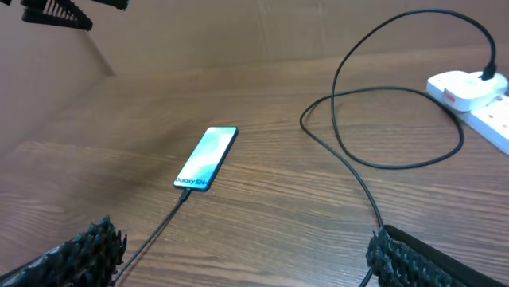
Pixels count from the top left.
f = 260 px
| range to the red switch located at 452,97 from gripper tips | 42.9cm. |
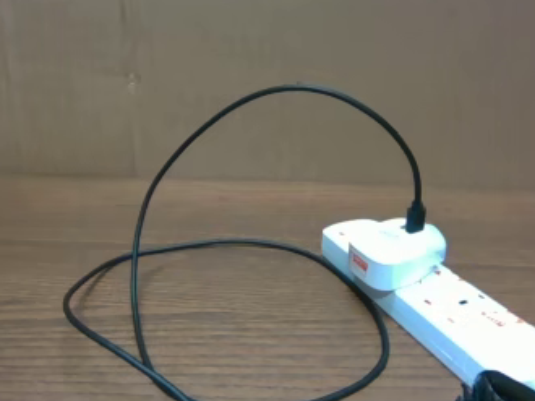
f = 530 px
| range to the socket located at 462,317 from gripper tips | 31.2cm. |
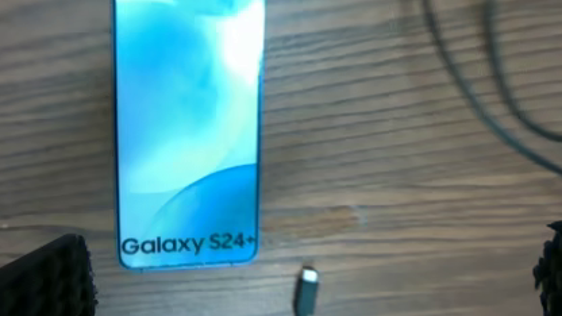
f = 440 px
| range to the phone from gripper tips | 14.9cm. |
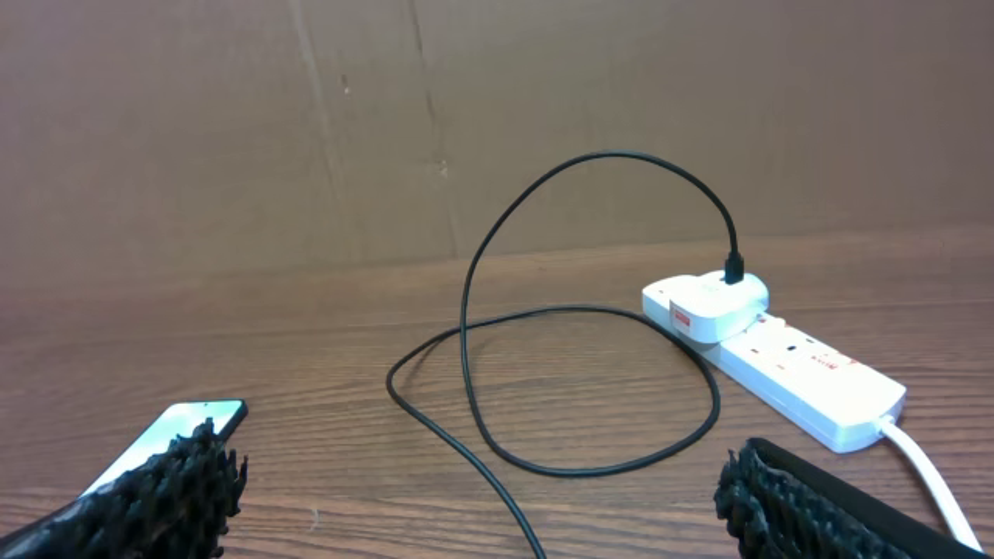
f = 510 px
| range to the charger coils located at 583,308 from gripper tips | 41.2cm. |
